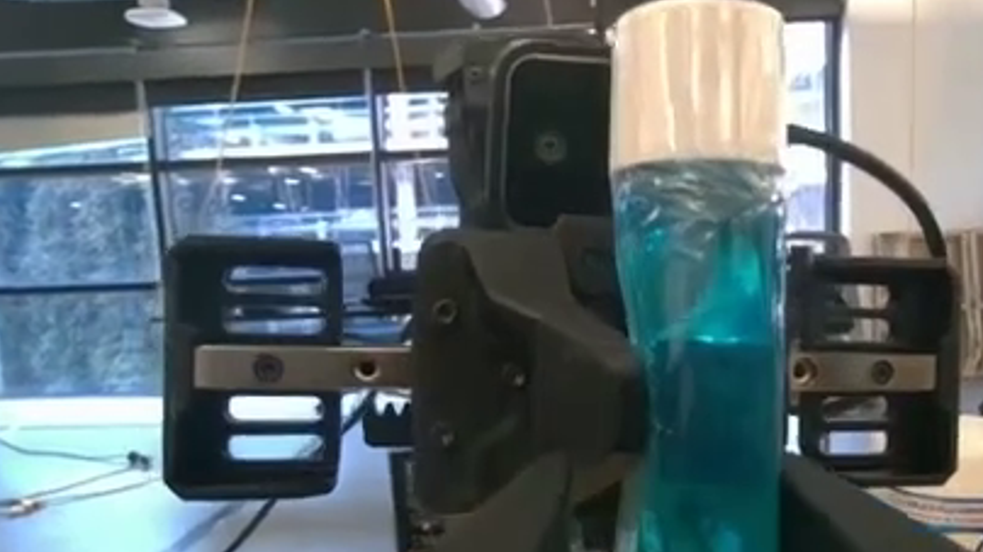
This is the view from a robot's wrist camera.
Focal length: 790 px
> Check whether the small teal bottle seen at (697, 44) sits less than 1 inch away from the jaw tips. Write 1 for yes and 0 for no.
0
